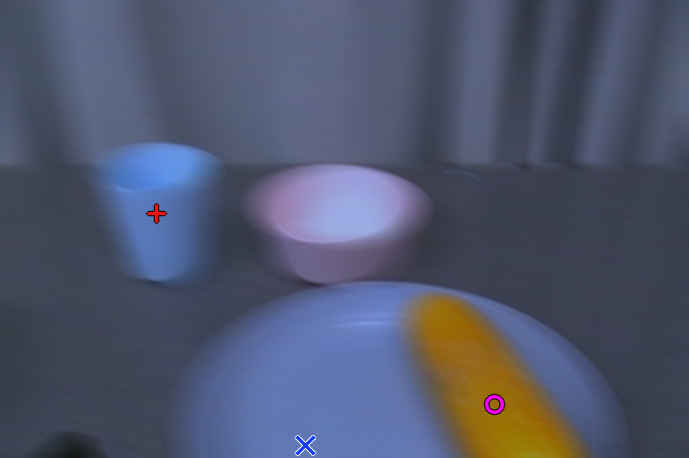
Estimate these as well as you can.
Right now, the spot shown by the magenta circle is 0.283 metres from the gripper tips.
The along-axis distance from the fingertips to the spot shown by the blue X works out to 0.232 metres.
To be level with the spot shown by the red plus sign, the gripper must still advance 0.385 metres.
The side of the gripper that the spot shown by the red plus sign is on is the left.
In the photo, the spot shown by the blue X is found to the left of the gripper.
